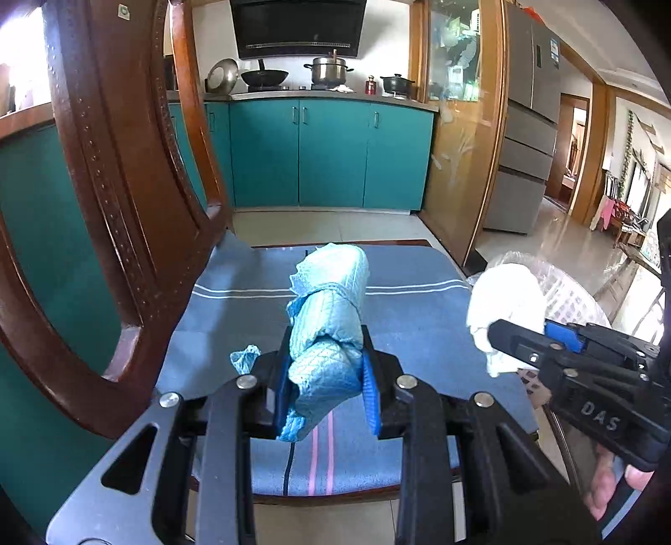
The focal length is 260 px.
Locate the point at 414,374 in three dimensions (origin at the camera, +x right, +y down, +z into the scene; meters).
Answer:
(0.099, 0.116, 0.258)

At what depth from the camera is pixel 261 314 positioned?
33.6 cm

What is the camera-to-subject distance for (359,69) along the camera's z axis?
150.9cm

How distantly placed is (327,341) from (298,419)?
36 millimetres

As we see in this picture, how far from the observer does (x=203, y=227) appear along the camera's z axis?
332mm

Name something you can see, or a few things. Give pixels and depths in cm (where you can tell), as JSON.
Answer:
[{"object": "crumpled light-blue quilted cloth wad", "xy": [329, 310], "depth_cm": 10.5}, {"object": "carved dark-brown wooden chair", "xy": [105, 175]}, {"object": "white wad", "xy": [503, 297], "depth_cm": 12.8}, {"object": "blue striped cushion", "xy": [420, 310], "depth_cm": 34.1}]

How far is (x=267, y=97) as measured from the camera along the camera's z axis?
1.21 metres

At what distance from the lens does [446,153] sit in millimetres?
1303

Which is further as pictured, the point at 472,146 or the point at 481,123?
the point at 472,146

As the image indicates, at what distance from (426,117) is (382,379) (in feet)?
5.61

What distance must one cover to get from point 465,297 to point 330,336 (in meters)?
0.34

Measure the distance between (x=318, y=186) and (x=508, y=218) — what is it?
56.39 inches

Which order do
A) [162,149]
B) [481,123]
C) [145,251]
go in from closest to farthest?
[145,251] < [162,149] < [481,123]

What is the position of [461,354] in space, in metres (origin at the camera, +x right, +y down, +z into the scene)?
(0.167, 0.104, 0.273)

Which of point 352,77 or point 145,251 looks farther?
point 352,77

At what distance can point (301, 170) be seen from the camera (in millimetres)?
1511

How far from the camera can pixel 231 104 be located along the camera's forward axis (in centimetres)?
122.0

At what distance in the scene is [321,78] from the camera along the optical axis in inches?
52.81
